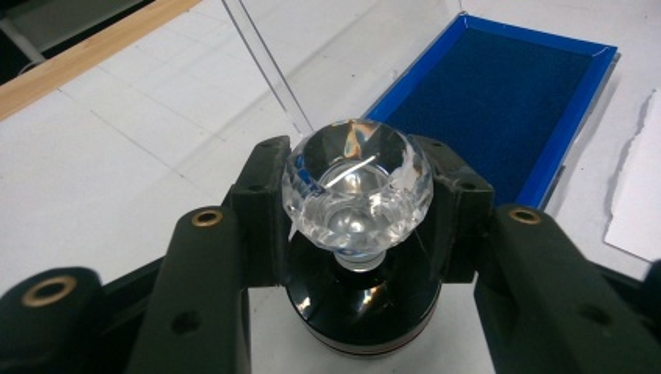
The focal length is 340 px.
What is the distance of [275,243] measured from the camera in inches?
3.28

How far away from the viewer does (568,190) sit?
0.472 ft

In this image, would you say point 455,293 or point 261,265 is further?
point 455,293

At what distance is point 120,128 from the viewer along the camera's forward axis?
0.209 metres

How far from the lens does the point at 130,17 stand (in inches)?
13.46

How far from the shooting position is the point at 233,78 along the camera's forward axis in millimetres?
224

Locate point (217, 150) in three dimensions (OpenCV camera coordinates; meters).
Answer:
(-0.062, -0.020, 0.186)

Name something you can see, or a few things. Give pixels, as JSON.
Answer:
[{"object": "stamp", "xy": [357, 234]}]

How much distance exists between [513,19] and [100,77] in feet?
0.963

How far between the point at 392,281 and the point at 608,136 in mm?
139

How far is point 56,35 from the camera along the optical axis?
1.250m

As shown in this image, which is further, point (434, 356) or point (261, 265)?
point (434, 356)

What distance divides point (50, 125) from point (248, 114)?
0.136 m

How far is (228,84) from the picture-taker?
0.723ft

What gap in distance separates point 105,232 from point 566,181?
0.214m

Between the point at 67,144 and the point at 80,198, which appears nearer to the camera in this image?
the point at 80,198

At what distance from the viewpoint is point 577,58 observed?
0.563 ft

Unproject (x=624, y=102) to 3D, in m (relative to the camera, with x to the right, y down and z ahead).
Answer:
(0.148, -0.043, 0.169)
